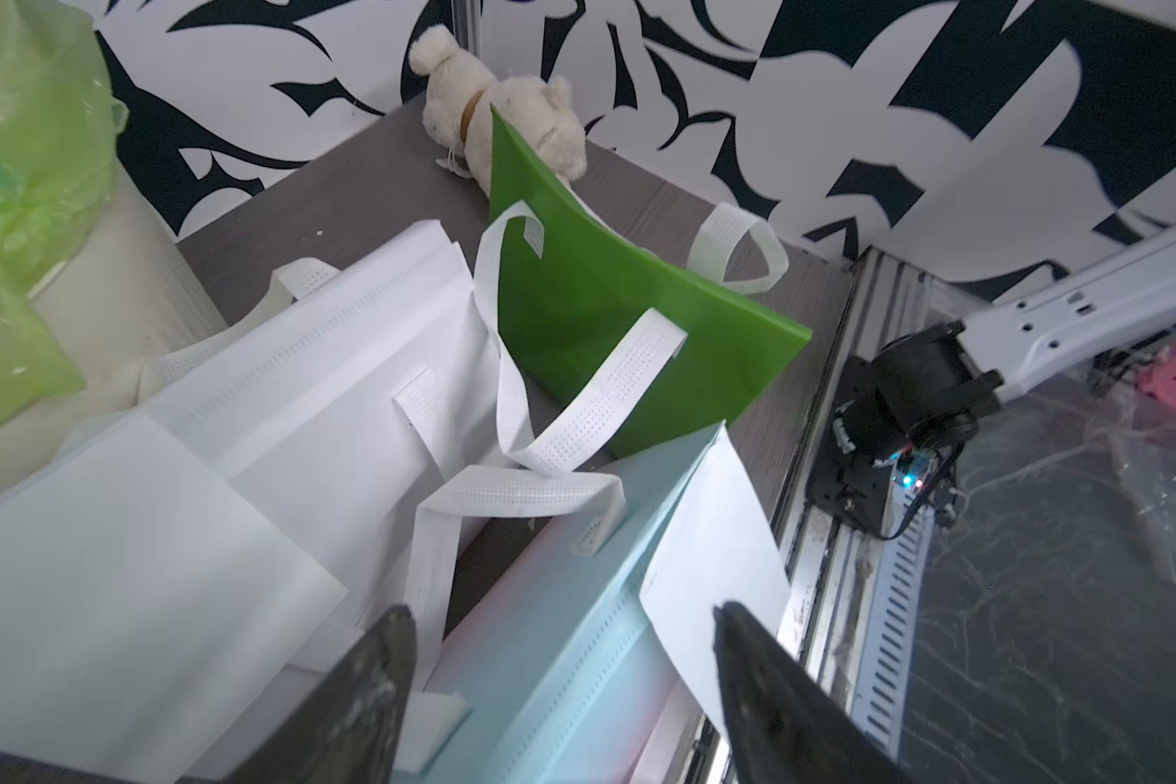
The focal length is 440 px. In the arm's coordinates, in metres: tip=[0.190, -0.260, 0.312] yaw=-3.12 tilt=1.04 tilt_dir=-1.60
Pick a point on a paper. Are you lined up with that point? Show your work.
Paper: pixel (117, 604)
Where the gripper would land, going straight down: (537, 651)
Gap right in the picture ≈ -0.144 m
Gap up in the picture ≈ 0.012 m
Picture right, in the arm's axes = (cos(yaw), sin(yaw)) = (cos(-3.12), sin(-3.12)) = (-1.000, -0.022)
Picture up, in the arm's axes = (-sin(yaw), cos(yaw)) = (0.022, -1.000)
Move = gap right * picture right + gap up * picture up = -0.144 * (-1.000, -0.022) + 0.012 * (0.022, -1.000) = (0.144, -0.009) m
Goal = tip + move = (0.190, -0.260) + (0.144, -0.009) = (0.334, -0.269) m
Distance to move = sqrt(0.144^2 + (-0.009)^2) = 0.144 m
Lined up (within 0.02 m)? 0.144 >= 0.02, so no
